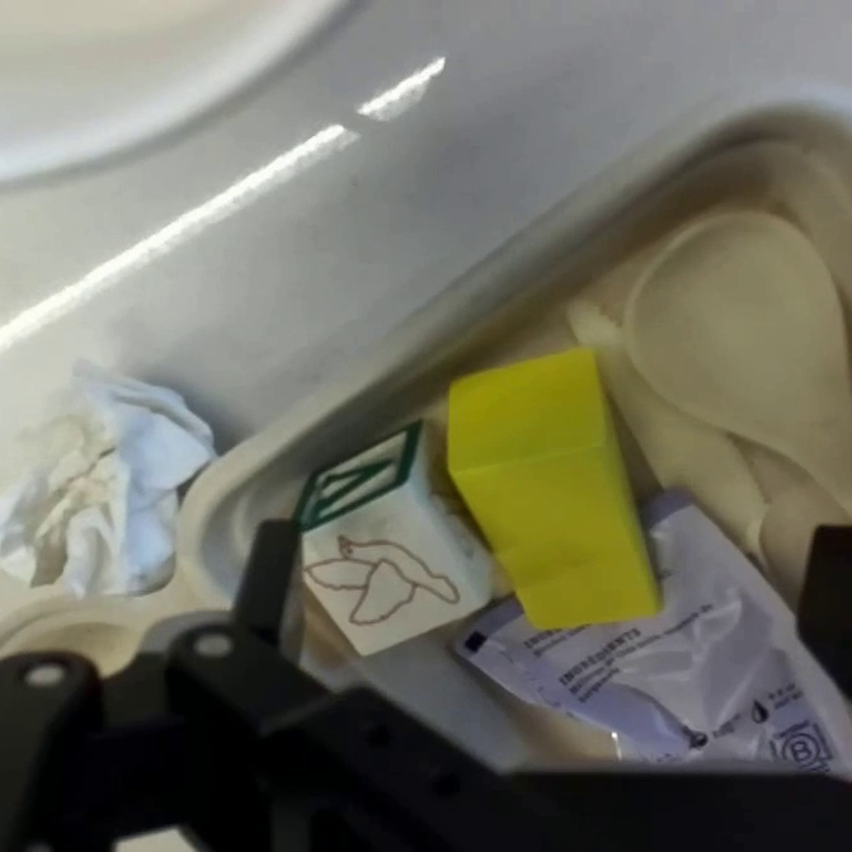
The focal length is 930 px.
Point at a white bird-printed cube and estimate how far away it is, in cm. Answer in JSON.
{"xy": [387, 578], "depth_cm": 17.5}
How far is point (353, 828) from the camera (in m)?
0.09
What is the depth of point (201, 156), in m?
0.17
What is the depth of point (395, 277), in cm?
18.4
